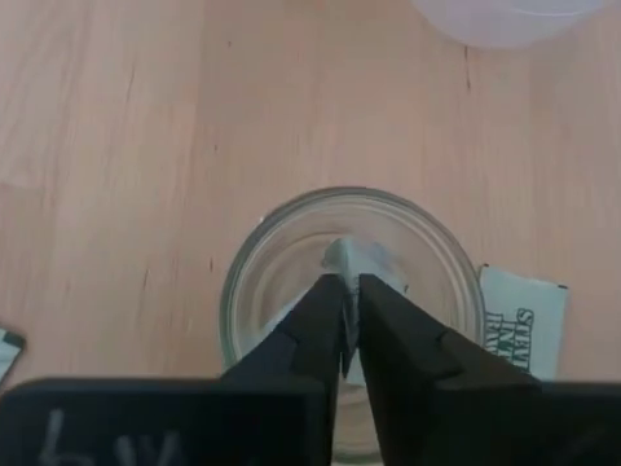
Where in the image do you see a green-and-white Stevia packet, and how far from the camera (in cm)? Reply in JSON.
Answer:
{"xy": [344, 264], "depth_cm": 11.4}

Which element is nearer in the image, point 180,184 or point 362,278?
point 362,278

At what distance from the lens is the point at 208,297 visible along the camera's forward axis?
0.504 feet

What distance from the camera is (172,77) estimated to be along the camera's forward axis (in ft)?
0.556

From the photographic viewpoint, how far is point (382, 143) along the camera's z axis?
0.171m

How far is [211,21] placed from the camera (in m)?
0.176

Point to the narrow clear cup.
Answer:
(265, 280)

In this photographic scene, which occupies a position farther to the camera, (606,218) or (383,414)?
(606,218)

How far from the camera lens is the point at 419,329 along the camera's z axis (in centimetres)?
7.6

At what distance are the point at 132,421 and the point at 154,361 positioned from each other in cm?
12.4

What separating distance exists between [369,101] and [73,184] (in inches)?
4.78

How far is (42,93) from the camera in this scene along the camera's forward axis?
164 mm

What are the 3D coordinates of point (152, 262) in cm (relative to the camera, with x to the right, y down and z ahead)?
(-5.9, 1.1, 15.5)

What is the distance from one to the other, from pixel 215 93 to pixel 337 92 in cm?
5.0

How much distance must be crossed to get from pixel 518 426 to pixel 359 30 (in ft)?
0.574

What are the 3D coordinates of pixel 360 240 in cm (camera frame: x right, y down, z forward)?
(1.4, 0.2, 11.7)

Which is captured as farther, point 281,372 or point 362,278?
point 362,278

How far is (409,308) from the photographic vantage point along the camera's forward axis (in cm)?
8.6

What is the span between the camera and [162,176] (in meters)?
0.161
